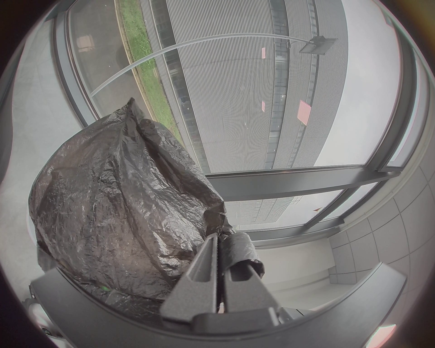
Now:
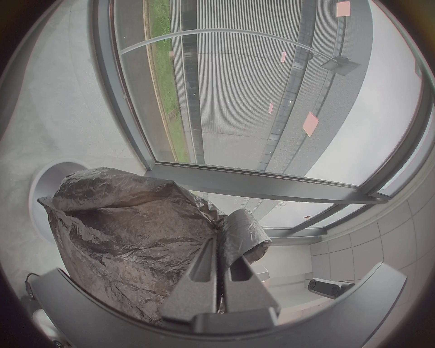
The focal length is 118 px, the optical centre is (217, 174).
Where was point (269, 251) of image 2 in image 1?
[286, 252]
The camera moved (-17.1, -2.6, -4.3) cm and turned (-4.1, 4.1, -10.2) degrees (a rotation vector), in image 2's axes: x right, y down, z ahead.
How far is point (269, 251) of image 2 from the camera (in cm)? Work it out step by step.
In image 1: (286, 252)
Lens distortion: too large to triangulate
Estimated depth ~ 201.5 cm
